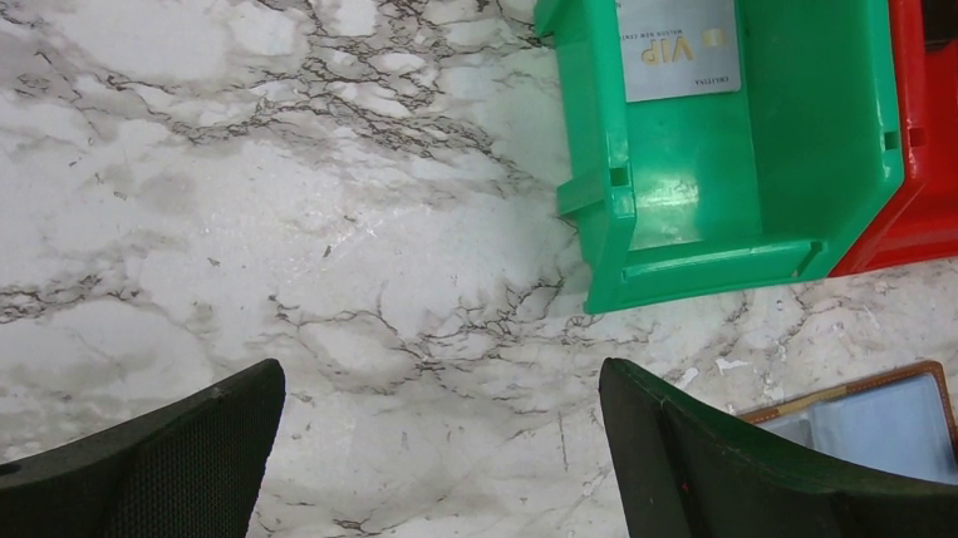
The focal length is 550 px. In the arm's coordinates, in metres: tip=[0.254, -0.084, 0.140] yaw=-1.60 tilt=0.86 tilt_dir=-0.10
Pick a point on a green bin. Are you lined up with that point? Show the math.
Green bin: at (731, 186)
Going straight down, the gripper lands at: (430, 333)
Offset right in the picture ≈ 0.158 m
Offset up in the picture ≈ 0.077 m
Picture right, in the arm's axes = (cos(yaw), sin(yaw)) = (cos(-1.60), sin(-1.60)) = (-0.029, -1.000)
Picture up, in the arm's axes = (-sin(yaw), cos(yaw)) = (1.000, -0.029)
Move = offset right × picture right + offset up × picture up = 0.158 × (-0.029, -1.000) + 0.077 × (1.000, -0.029) = (0.072, -0.160) m
Target = tip + move = (0.254, -0.084) + (0.072, -0.160) = (0.326, -0.244) m
Length of the move = √(0.072² + (-0.160)²) = 0.175 m
Lined up (within 0.02 m)? 0.175 ≥ 0.02, so no
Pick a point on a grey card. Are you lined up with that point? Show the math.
Grey card: at (676, 26)
Going straight down, the gripper lands at: (430, 333)
Offset right in the picture ≈ 0.125 m
Offset up in the picture ≈ 0.156 m
Picture right, in the arm's axes = (cos(yaw), sin(yaw)) = (cos(-1.60), sin(-1.60)) = (-0.029, -1.000)
Picture up, in the arm's axes = (-sin(yaw), cos(yaw)) = (1.000, -0.029)
Move = offset right × picture right + offset up × picture up = 0.125 × (-0.029, -1.000) + 0.156 × (1.000, -0.029) = (0.152, -0.130) m
Target = tip + move = (0.254, -0.084) + (0.152, -0.130) = (0.406, -0.214) m
Length of the move = √(0.152² + (-0.130)²) = 0.200 m
Lined up (within 0.02 m)? 0.200 ≥ 0.02, so no
